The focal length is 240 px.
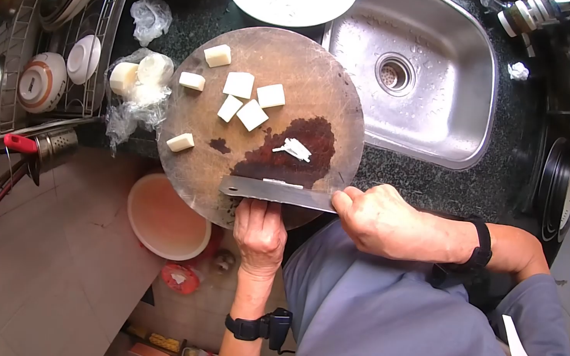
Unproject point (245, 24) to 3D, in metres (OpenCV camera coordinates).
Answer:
(-0.059, -0.248, 0.319)

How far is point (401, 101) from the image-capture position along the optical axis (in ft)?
1.665

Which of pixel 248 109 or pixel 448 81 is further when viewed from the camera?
pixel 448 81

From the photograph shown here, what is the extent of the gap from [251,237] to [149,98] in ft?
0.825

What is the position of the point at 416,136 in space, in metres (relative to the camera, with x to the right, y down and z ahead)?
(0.327, -0.107, 0.520)

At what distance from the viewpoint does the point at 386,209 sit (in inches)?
9.34

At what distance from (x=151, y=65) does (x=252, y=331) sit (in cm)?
43.6

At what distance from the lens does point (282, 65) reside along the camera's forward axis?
30.6cm

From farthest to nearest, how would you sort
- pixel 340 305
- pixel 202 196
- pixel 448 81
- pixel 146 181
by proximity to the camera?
pixel 146 181
pixel 448 81
pixel 202 196
pixel 340 305

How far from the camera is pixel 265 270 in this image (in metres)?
0.326

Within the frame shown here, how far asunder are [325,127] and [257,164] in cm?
11.2

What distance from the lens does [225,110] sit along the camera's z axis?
0.308 metres

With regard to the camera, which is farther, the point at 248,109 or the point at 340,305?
the point at 248,109

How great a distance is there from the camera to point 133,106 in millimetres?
286

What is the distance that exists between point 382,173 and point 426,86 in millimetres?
310

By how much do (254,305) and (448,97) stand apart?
2.098 feet

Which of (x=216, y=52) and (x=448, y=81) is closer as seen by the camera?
(x=216, y=52)

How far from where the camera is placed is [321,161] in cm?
34.0

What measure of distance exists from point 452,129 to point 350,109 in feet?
1.202

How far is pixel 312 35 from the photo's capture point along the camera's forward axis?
306mm

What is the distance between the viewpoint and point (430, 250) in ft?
0.713

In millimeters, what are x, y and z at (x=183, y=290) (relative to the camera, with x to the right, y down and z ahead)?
(-629, 701, 1265)

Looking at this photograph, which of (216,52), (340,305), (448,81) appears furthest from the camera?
(448,81)
